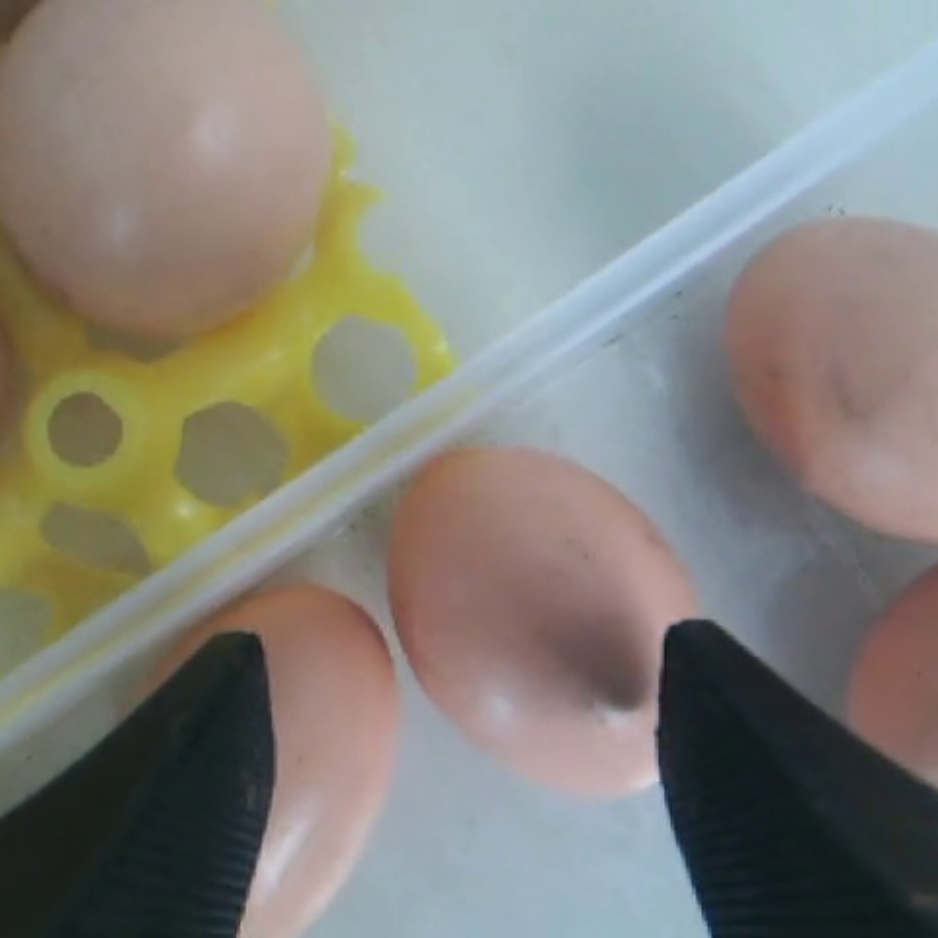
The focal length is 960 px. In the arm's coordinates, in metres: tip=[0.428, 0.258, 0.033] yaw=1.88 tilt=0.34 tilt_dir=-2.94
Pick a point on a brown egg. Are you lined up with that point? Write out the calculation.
Brown egg: pixel (907, 376)
Going straight down, the gripper lands at: (456, 678)
Offset right in the image ≈ 0.062 m
Offset up in the image ≈ 0.043 m
Image right, in the arm's axes = (cos(yaw), sin(yaw)) = (cos(1.88), sin(1.88)) = (-0.304, 0.953)
Image up, in the arm's axes = (-sin(yaw), cos(yaw)) = (-0.953, -0.304)
Move = offset right × image right + offset up × image up = 0.062 × (-0.304, 0.953) + 0.043 × (-0.953, -0.304) = (-0.060, 0.046) m
New position = tip + move = (0.428, 0.258) + (-0.060, 0.046) = (0.368, 0.304) m
Length of the move = √((-0.060)² + 0.046²) = 0.076 m
Lined up (within 0.02 m)? 0.076 ≥ 0.02, so no
